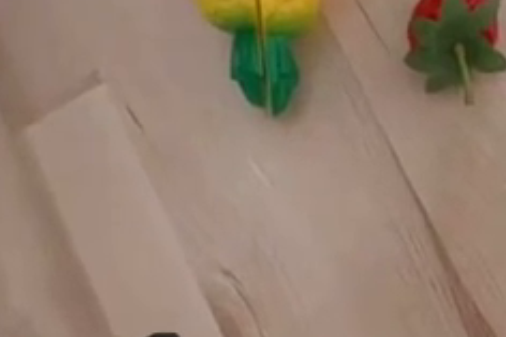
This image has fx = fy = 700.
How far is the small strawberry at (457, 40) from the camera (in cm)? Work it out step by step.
True span ≈ 3.5 cm
Edges: (410, 27), (503, 53)
Span in the image = √((503 - 410)² + (53 - 27)²) = 97 px
Depth = focal length × true span / span in the image = 700 × 3.5 / 97 = 25.3 cm
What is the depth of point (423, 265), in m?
0.265
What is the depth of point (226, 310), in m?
0.275
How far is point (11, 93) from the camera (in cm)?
29.3
